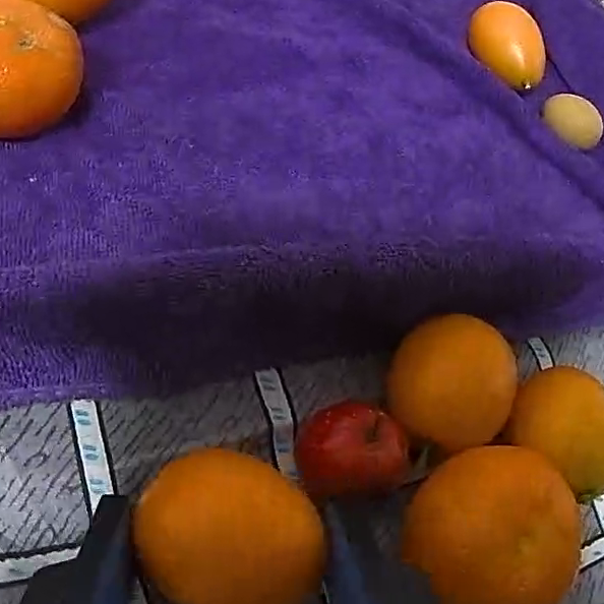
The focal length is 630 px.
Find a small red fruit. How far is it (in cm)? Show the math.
Pixel: (349, 445)
Endpoints: (295, 452), (408, 444)
Apparent span = sqrt((408 - 295)^2 + (452 - 444)^2) = 113 px
True span ≈ 2.4 cm
Depth = focal length * true span / apparent span = 630 * 2.4 / 113 = 13.4 cm
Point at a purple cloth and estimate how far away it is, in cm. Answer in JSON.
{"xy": [287, 165], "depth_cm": 17.2}
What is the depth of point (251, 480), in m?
0.107
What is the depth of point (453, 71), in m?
0.213
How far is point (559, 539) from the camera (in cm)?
11.1
